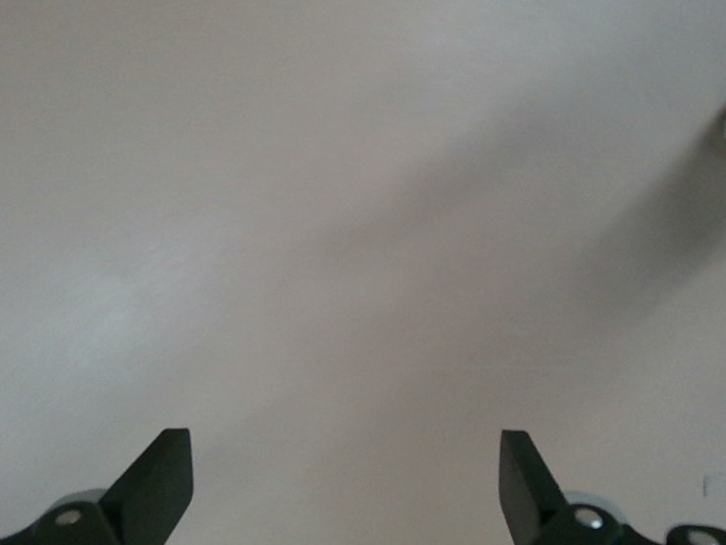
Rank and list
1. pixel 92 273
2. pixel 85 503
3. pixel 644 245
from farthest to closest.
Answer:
pixel 644 245
pixel 92 273
pixel 85 503

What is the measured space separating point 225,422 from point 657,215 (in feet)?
1.226

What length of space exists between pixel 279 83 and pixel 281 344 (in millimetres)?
189

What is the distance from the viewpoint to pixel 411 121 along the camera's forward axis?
1.240ft

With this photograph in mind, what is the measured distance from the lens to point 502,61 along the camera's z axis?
376mm

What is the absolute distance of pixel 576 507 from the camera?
11.0 cm

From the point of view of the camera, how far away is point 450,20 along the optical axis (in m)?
0.369

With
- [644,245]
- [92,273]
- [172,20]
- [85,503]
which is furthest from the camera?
[644,245]

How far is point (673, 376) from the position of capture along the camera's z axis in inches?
16.88

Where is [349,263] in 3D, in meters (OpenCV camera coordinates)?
(-0.010, -0.007, 0.391)

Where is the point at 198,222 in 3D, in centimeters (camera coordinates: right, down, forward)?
(-11.8, -3.6, 37.7)

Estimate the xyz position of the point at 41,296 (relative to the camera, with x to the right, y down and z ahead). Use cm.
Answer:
(-22.8, 1.7, 37.7)

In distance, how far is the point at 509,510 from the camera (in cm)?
14.1

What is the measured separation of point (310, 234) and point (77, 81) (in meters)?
0.187

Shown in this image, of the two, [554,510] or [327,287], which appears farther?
[327,287]

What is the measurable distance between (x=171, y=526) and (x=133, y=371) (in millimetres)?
278

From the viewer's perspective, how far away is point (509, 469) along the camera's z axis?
0.140 meters

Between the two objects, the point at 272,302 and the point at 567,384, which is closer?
the point at 272,302

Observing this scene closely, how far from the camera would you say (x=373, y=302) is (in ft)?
1.303

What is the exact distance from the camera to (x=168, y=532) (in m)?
0.138

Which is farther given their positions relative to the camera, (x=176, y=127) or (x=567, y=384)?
(x=567, y=384)

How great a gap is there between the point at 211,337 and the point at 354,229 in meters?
0.133

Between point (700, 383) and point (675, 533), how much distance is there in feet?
1.325
